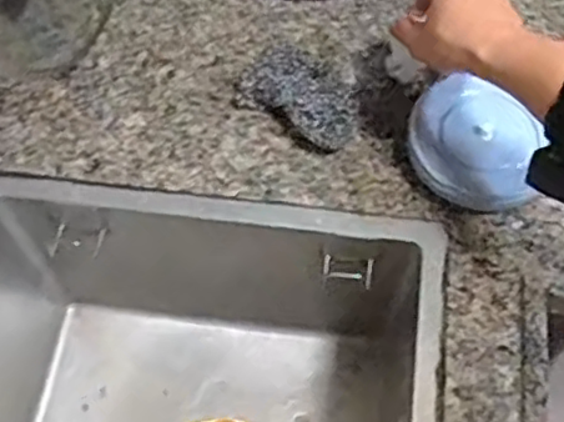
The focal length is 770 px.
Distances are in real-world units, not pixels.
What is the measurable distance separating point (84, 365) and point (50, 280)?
9.7cm

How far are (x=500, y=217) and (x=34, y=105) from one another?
41.4 cm

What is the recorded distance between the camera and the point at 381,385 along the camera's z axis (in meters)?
0.76

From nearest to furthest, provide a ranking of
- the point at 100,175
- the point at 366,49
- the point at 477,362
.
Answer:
the point at 477,362, the point at 100,175, the point at 366,49

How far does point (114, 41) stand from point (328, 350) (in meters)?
0.36

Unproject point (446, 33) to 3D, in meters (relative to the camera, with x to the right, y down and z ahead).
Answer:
(0.115, -0.124, 0.533)

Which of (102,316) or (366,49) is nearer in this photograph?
(366,49)

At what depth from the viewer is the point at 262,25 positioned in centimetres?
73.1

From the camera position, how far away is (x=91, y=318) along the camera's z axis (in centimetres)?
79.7

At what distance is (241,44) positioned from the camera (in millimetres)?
718

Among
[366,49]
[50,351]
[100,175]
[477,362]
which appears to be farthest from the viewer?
[50,351]

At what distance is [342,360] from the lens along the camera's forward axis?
30.17 inches

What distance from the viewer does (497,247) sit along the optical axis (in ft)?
1.99

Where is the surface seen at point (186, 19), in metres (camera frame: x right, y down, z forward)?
(-0.091, -0.183, 0.738)

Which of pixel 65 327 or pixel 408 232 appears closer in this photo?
pixel 408 232

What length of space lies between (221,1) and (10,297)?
35.9 cm

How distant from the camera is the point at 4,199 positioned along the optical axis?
659 millimetres

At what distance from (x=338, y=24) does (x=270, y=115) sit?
0.417 ft

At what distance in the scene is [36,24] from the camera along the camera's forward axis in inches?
28.52

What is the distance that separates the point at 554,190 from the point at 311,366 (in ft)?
1.13

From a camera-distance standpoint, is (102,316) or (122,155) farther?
(102,316)

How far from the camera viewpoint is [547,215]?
24.19 inches

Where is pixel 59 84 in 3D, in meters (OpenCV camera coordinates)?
(-0.200, -0.114, 0.698)
